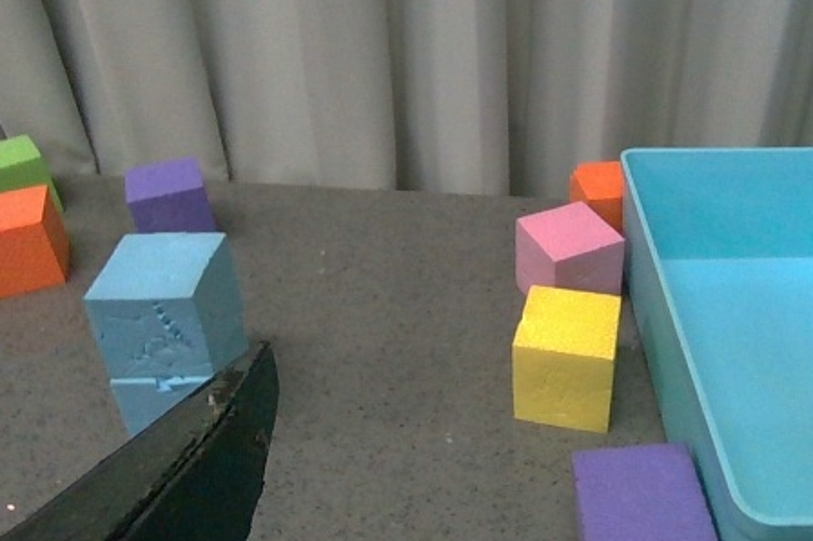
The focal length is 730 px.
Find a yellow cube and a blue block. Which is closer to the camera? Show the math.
Yellow cube: at (565, 336), depth ~ 42.4 cm
Blue block: at (162, 304), depth ~ 37.6 cm
Depths: 37.6 < 42.4
Answer: blue block
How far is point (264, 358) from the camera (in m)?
0.10
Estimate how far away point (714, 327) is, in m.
0.52
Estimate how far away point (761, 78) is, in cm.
62.7
